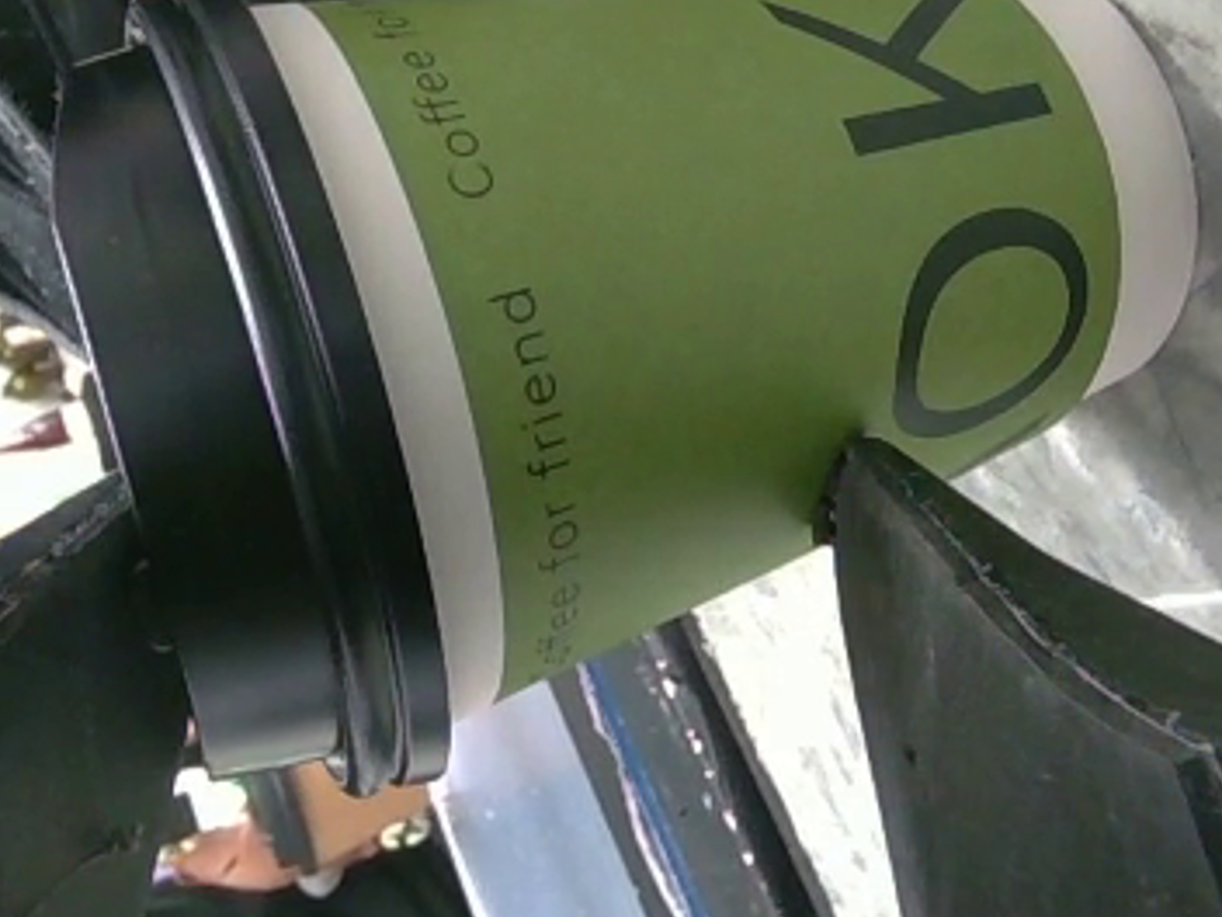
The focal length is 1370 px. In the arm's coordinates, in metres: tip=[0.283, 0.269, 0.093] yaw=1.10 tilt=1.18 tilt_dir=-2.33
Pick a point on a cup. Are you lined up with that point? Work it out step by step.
Cup: at (498, 303)
Where the gripper would land, going straight down: (1127, 293)
Error right in the image ≈ 0.013 m, ignoring height (the point only appears left of the landing spot because of the viewpoint)
Error up in the image ≈ 0.031 m
Image right, in the arm's axes = (cos(yaw), sin(yaw)) = (cos(1.10), sin(1.10)) = (0.454, 0.891)
Image up, in the arm's axes = (-sin(yaw), cos(yaw)) = (-0.891, 0.454)
Move = error right * image right + error up * image up = 0.013 * (0.454, 0.891) + 0.031 * (-0.891, 0.454) = (-0.022, 0.026) m
Target = tip + move = (0.283, 0.269) + (-0.022, 0.026) = (0.261, 0.295) m
Length of the move = sqrt((-0.022)^2 + 0.026^2) = 0.034 m
Lined up (within 0.02 m)? 0.034 >= 0.02, so no
